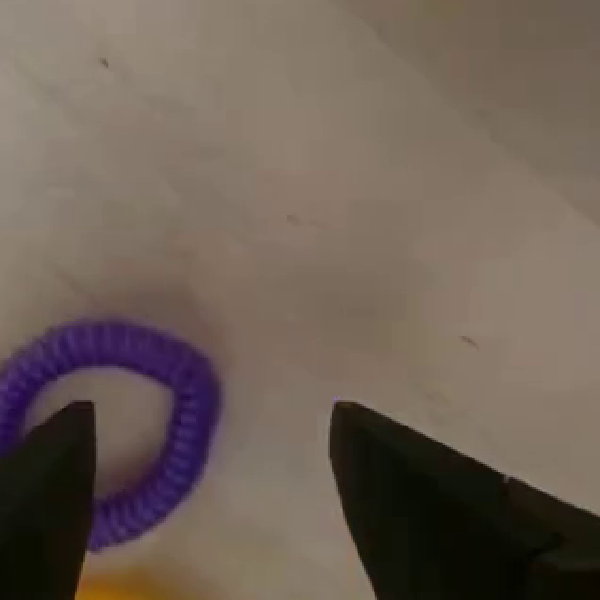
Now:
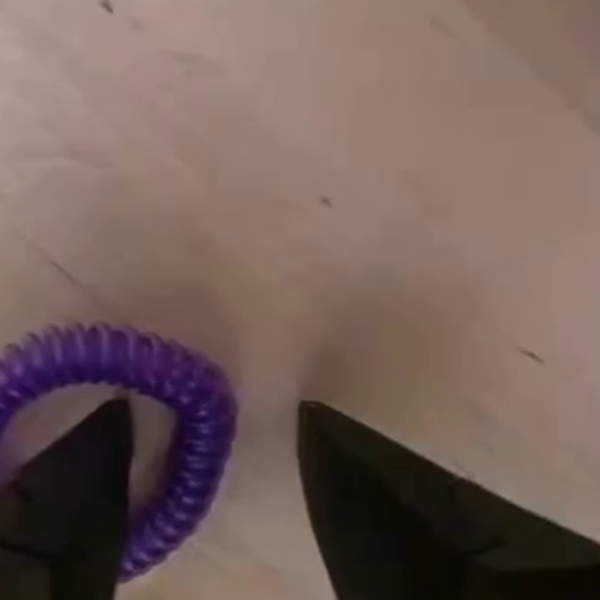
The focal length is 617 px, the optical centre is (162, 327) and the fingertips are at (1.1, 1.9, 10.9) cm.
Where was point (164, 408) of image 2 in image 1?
[160, 388]
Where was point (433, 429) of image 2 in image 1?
[396, 405]
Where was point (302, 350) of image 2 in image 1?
[276, 338]
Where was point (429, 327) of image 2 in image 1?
[379, 318]
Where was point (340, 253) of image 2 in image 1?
[301, 260]
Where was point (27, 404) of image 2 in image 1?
[47, 383]
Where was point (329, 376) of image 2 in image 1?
[297, 359]
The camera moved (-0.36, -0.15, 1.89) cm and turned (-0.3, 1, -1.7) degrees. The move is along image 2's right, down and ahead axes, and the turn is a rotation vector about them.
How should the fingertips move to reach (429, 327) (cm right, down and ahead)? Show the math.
Match in image 1: (379, 318)
Lens distortion: small
Corrected for the turn = (379, 318) rotated by (0.3, -1, 1.7) degrees = (367, 321)
Parallax in x = 367 - 429 = -62 px
Pixels from centre = 367 - 162 = 205 px
Depth = (focal length * move right - pixels from centre * move ahead) / parallax = (617 * (-0.36) - 205 * 1.89) / (-62) = (-222.12 - 387.45) / (-62) = -609.57 / (-62) = 9.8 cm
Right of the camera = (x - centre x) * depth / focal length = (429 - 162) * 9.8 / 617 = 4.2 cm
Down from the camera = (y - centre y) * depth / focal length = (327 - 327) * 9.8 / 617 = 0.0 cm
From the fingertips = (right, down, depth) - fingertips = (4.2, 0.0, 9.8) - (1.1, 1.9, 10.9) = (3.1, -1.9, -1.1) cm
Between the fingers? no
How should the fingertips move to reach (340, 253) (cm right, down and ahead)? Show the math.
Match in image 1: (301, 260)
Lens distortion: small
Corrected for the turn = (301, 260) rotated by (0.3, -1, 1.7) degrees = (292, 261)
Parallax in x = 292 - 340 = -48 px
Pixels from centre = 292 - 162 = 130 px
Depth = (focal length * move right - pixels from centre * move ahead) / parallax = (617 * (-0.36) - 130 * 1.89) / (-48) = (-222.12 - 245.7) / (-48) = -467.82 / (-48) = 9.7 cm
Right of the camera = (x - centre x) * depth / focal length = (340 - 162) * 9.7 / 617 = 2.8 cm
Down from the camera = (y - centre y) * depth / focal length = (253 - 327) * 9.7 / 617 = -1.2 cm
From the fingertips = (right, down, depth) - fingertips = (2.8, -1.2, 9.7) - (1.1, 1.9, 10.9) = (1.7, -3.1, -1.2) cm
Between the fingers? no
